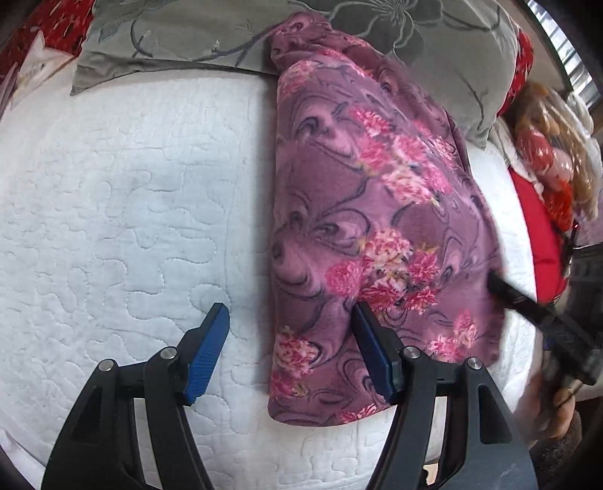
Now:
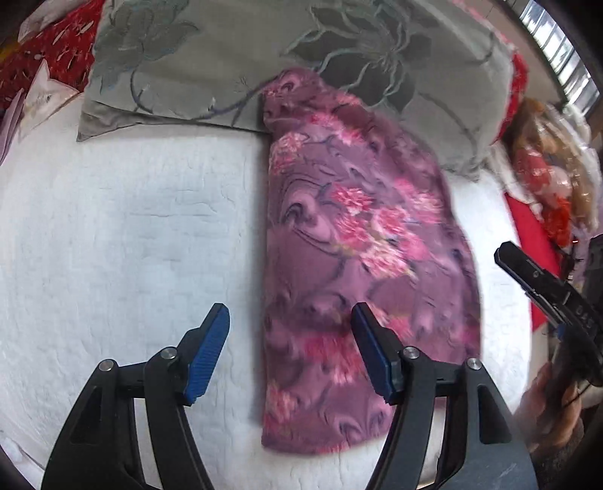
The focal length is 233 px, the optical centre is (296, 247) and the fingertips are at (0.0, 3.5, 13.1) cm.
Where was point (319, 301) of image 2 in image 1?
[341, 219]
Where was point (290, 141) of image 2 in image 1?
[301, 67]
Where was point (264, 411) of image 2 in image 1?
[271, 372]
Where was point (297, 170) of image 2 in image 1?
[310, 89]
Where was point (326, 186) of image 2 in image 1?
[343, 104]
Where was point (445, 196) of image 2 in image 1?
[459, 145]
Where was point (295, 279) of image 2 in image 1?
[313, 193]
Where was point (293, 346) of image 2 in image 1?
[311, 274]
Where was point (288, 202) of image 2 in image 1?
[301, 117]
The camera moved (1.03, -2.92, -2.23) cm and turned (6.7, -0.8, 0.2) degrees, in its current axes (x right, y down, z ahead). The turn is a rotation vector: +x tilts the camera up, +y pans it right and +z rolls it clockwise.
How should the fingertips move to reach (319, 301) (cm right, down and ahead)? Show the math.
In image 1: (341, 219)
Lens distortion: small
With the camera's turn undone = (341, 219) rotated by (-6.7, 0.8, -0.2) degrees = (344, 246)
Shift in y = 246 − 301 = -55 px
Pixels from centre = 246 − 247 = -1 px
Depth = (focal length × move down − pixels from centre × move ahead) ÷ shift = (233 × (-2.92) − (-1) × (-2.23)) ÷ (-55) = (-680.36 − 2.23) ÷ (-55) = -682.59 ÷ (-55) = 12.4 cm
Right of the camera = (x − centre x) × depth ÷ focal length = (319 − 296) × 12.4 ÷ 233 = 1.2 cm
Down from the camera = (y − centre y) × depth ÷ focal length = (301 − 247) × 12.4 ÷ 233 = 2.9 cm
Offset = (right, down, depth) − fingertips = (1.2, 2.9, 12.4) − (0.0, 3.5, 13.1) = (1.2, -0.6, -0.7) cm
Between the fingers? yes
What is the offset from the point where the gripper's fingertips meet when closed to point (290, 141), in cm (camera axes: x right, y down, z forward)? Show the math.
In image 1: (301, 67)
Lens distortion: too large to triangulate
Depth ≈ 18.1 cm
Right of the camera ≈ -0.5 cm
Down from the camera ≈ -8.9 cm
Offset = (right, down, depth) − fingertips = (-0.5, -8.9, 18.1) − (0.0, 3.5, 13.1) = (-0.5, -12.4, 5.0) cm
Between the fingers? no
